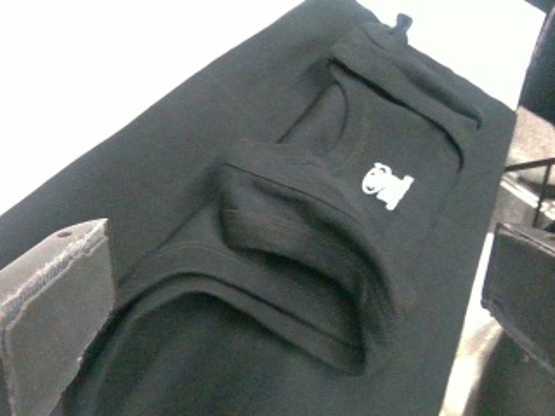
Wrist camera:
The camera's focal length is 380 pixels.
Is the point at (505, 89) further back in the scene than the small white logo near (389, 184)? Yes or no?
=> yes
